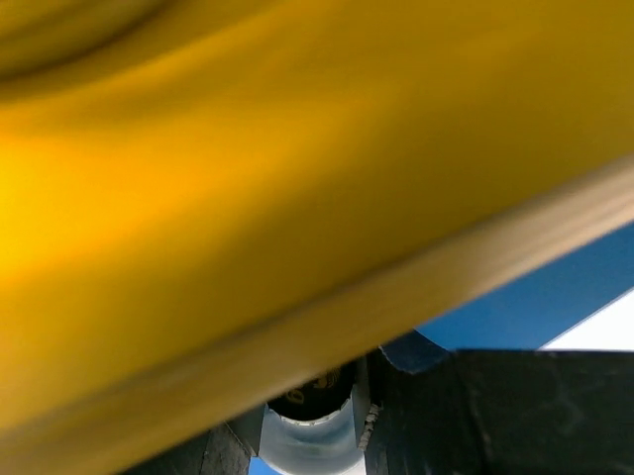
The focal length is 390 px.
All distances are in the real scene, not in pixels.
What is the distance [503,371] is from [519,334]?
14.4 cm

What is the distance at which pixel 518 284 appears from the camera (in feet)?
0.496

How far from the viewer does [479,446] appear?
0.029 metres

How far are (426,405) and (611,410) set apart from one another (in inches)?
0.57

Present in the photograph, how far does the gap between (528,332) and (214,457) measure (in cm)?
13.0

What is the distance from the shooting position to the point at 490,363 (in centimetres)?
3.3

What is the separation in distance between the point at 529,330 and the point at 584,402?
0.455 feet

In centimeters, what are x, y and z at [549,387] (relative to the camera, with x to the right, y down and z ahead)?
(1.8, 1.2, 3.1)

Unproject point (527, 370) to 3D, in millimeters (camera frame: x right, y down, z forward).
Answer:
(17, 11, 32)

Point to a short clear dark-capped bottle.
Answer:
[309,427]

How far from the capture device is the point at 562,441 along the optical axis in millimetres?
29

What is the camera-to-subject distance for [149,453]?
1.97 inches

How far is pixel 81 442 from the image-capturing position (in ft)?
0.120

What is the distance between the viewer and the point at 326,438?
103 mm

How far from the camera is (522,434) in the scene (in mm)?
29
